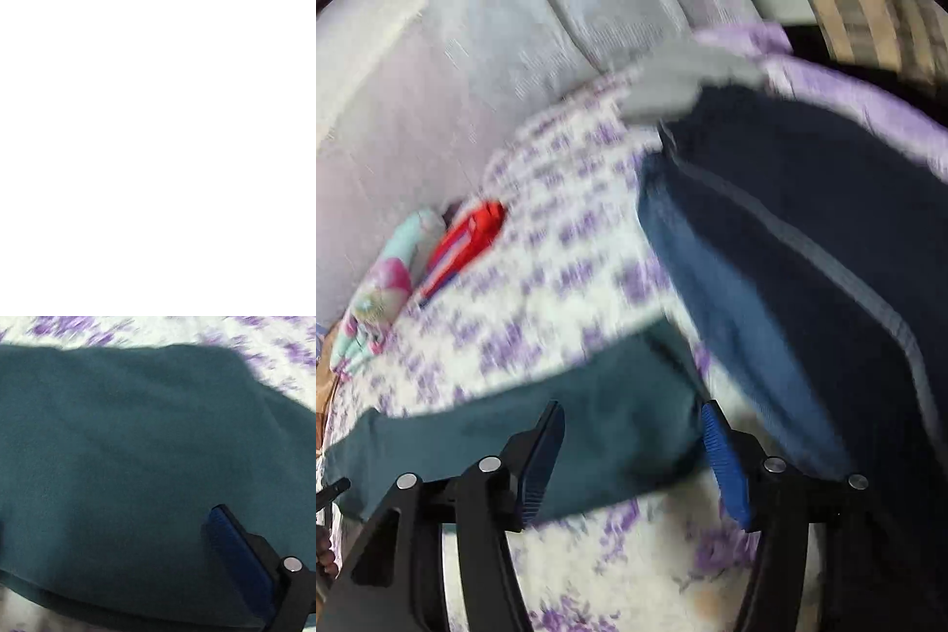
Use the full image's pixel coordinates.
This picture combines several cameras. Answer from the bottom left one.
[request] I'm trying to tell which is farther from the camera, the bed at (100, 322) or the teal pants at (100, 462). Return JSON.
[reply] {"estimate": "bed"}
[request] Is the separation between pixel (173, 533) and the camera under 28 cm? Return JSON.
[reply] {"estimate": true}
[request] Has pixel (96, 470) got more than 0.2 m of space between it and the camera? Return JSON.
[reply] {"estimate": false}
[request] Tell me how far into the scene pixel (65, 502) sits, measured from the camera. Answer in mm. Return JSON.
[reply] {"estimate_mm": 127}
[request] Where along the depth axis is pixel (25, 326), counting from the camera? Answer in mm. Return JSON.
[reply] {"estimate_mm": 195}
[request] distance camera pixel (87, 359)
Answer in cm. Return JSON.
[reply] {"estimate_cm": 16.4}
